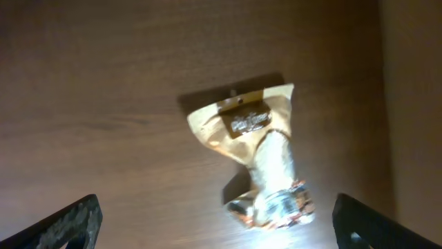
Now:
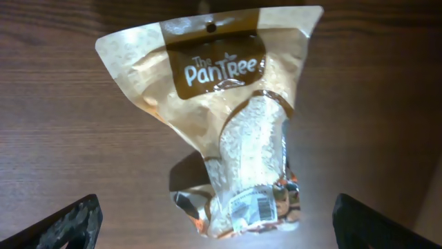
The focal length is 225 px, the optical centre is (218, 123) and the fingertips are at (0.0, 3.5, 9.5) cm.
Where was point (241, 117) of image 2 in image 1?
[263, 145]
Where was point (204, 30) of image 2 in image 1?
[237, 103]
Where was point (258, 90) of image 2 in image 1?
[270, 129]
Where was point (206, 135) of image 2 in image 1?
[247, 156]
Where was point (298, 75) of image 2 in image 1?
[289, 118]
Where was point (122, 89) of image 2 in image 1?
[199, 139]
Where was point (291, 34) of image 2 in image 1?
[280, 99]
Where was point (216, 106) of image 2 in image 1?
[249, 141]
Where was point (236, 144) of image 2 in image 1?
[263, 161]
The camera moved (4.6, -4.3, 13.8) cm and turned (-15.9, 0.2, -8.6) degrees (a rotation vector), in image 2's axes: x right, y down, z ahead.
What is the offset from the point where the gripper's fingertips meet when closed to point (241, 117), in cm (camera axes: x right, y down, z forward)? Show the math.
Same point in image 1: (263, 145)
Lens distortion: small
Corrected for the turn = (263, 145) rotated by (15.9, -0.2, 8.6) degrees = (263, 89)
Shift in y = 89 - 117 = -28 px
Pixels from centre = 89 - 123 = -34 px
Depth = (focal length * move down - pixels from centre * move ahead) / shift = (225 * (-4.3) - (-34) * 13.8) / (-28) = (-967.5 - (-469.2)) / (-28) = -498.3 / (-28) = 17.8 cm
Right of the camera = (x - centre x) * depth / focal length = (241 - 218) * 17.8 / 225 = 1.8 cm
Down from the camera = (y - centre y) * depth / focal length = (117 - 123) * 17.8 / 225 = -0.5 cm
Offset = (right, down, depth) - fingertips = (1.8, -0.5, 17.8) - (0.0, 3.5, 9.5) = (1.8, -4.0, 8.3) cm
Between the fingers? no
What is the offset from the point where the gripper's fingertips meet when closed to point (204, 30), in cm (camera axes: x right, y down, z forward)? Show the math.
Same point in image 1: (237, 103)
Lens distortion: small
Corrected for the turn = (237, 103) rotated by (15.9, -0.2, 8.6) degrees = (245, 40)
Shift in x = 245 - 204 = 41 px
Pixels from centre = 245 - 218 = 27 px
Depth = (focal length * move right - pixels from centre * move ahead) / shift = (225 * 4.6 - 27 * 13.8) / 41 = (1035 - 372.6) / 41 = 662.4 / 41 = 16.2 cm
Right of the camera = (x - centre x) * depth / focal length = (204 - 218) * 16.2 / 225 = -1.0 cm
Down from the camera = (y - centre y) * depth / focal length = (30 - 123) * 16.2 / 225 = -6.7 cm
Offset = (right, down, depth) - fingertips = (-1.0, -6.7, 16.2) - (0.0, 3.5, 9.5) = (-1.0, -10.2, 6.7) cm
Between the fingers? no
